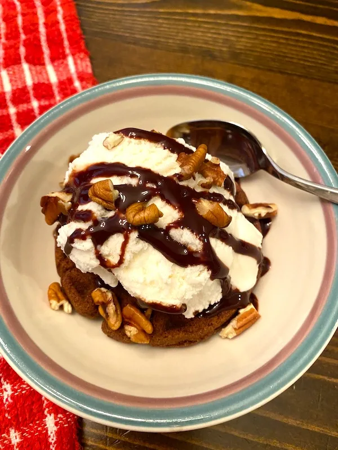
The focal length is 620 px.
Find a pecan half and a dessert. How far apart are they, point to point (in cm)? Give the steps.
Pecan half: at (108, 307), depth ~ 34.1 cm
Dessert: at (155, 241), depth ~ 31.4 cm
Gap in the image plane ~ 4.6 cm
Depth gap = 34.1 - 31.4 = 2.7 cm
Straight-line distance = sqrt(gap in the image plane**2 + depth gap**2) = sqrt(4.6**2 + 2.7**2) = 5.3 cm
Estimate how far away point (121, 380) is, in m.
0.32
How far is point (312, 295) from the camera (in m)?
0.33
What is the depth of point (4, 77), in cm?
44.1
